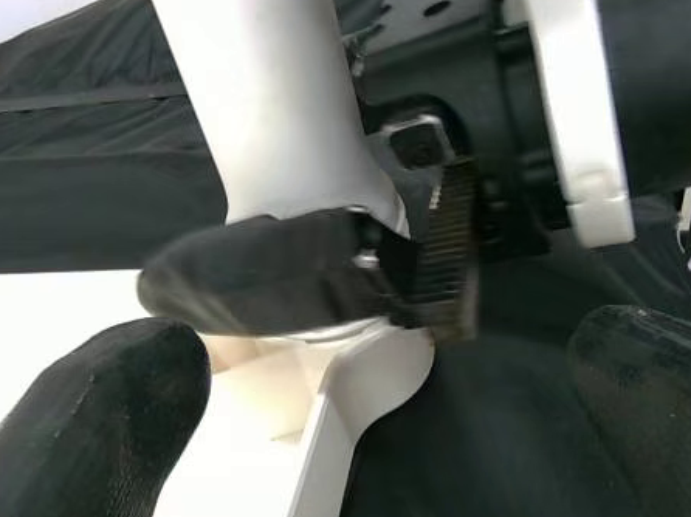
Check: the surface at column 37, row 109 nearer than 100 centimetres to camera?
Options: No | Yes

Yes

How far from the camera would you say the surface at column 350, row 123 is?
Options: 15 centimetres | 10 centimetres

15 centimetres

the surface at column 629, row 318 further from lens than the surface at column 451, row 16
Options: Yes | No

No

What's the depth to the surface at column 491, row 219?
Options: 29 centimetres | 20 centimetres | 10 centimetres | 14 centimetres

14 centimetres

